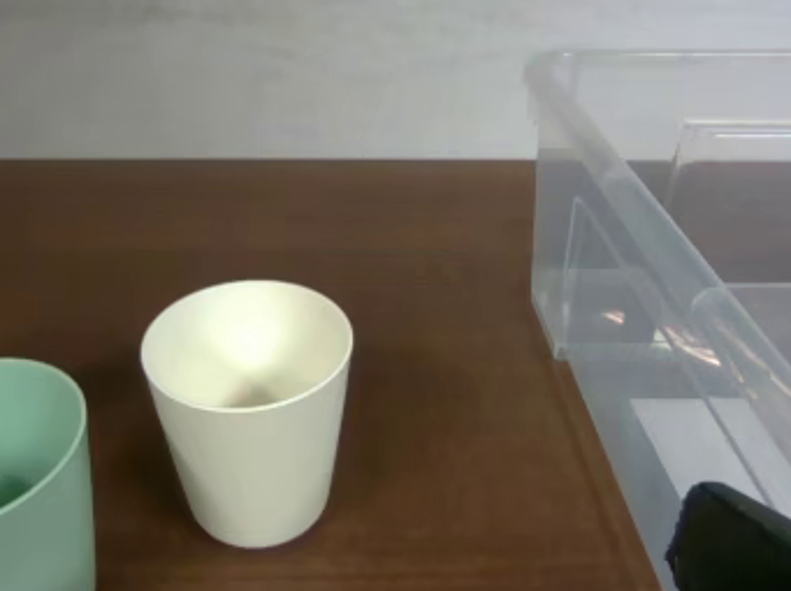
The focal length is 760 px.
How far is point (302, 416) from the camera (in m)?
0.253
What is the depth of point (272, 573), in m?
0.288
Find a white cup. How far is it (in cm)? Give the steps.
Location: (247, 344)
Endpoints: (227, 284), (306, 529)
Size in the image = sqrt((306 - 227)^2 + (529 - 284)^2) = 257 px
Actual size: about 10.1 cm
Depth = focal length * actual size / size in the image = 760 * 10.1 / 257 = 29.9 cm
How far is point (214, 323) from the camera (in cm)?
30.5
